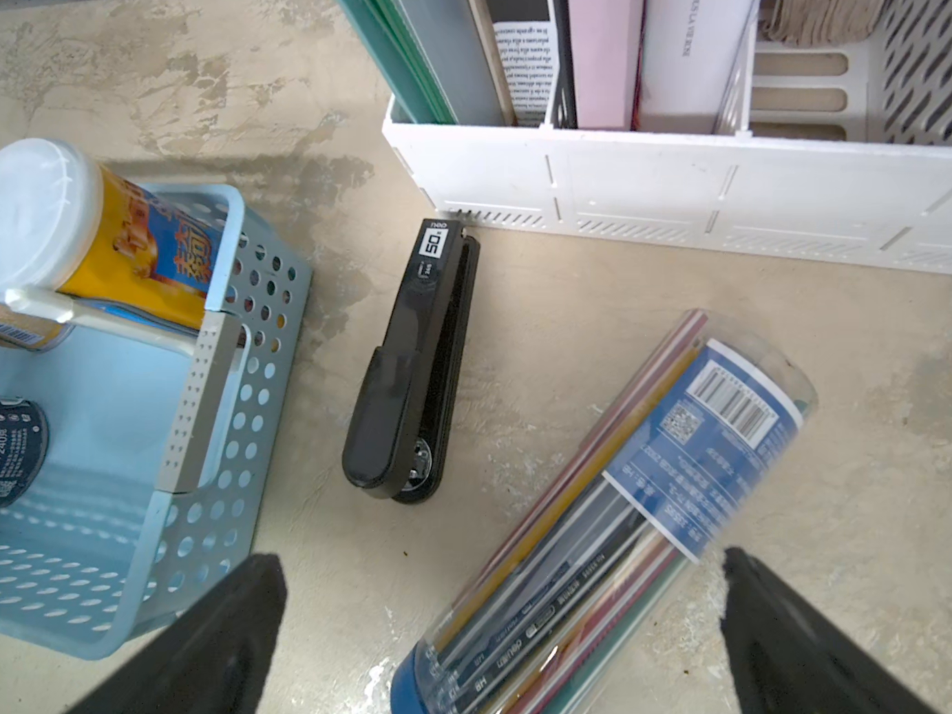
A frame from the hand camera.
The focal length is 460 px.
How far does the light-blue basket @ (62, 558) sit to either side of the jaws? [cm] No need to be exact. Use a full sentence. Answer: Lining my fingers up with the light-blue basket @ (62, 558) takes a sideways move of 27 cm left.
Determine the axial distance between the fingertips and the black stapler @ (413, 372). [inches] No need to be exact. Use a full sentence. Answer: Projected onto the approach axis, the distance from the fingertips to the black stapler @ (413, 372) comes to 5 in.
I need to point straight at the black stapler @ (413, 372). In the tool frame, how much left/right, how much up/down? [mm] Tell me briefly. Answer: Shift 45 mm left and 37 mm down.
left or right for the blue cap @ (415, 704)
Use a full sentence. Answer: In the photo, the blue cap @ (415, 704) is found to the left of the gripper.
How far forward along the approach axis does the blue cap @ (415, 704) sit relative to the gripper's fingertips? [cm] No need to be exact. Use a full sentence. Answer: Counting only the direction the gripper points, the blue cap @ (415, 704) is ahead of the jaw tips by 4 cm.
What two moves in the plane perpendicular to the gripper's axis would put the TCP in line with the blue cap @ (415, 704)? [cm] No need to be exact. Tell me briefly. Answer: You'd move 3 cm left and 12 cm down.
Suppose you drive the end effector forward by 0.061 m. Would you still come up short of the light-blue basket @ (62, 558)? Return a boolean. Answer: true
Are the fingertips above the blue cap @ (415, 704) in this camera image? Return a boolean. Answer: True.
